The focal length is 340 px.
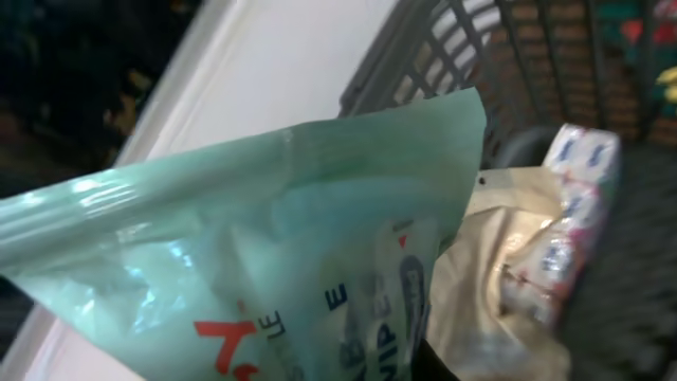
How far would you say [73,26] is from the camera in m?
1.313

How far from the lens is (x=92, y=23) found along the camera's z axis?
1.339m

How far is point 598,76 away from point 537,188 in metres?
0.112

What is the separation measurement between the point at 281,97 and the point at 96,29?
55.20 inches

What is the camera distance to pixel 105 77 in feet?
4.720

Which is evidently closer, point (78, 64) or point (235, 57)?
point (235, 57)

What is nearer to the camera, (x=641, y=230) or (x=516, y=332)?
(x=516, y=332)

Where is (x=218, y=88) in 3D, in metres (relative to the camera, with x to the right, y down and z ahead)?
(-0.144, -0.122, 0.405)

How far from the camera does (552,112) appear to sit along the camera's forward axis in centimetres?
37.7

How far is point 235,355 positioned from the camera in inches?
2.28

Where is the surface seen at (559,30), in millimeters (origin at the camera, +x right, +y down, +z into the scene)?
(189, -139, 293)

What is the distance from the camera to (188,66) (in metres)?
0.400

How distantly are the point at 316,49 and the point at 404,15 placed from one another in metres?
0.135

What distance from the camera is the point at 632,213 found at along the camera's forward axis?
1.135 ft

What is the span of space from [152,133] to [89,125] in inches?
54.83

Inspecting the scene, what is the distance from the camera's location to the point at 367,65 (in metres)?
0.333

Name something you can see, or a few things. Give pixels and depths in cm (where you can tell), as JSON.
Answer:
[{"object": "pouch", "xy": [266, 243]}, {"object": "tan bag", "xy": [497, 286], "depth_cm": 31.8}]

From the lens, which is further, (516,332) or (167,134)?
(167,134)
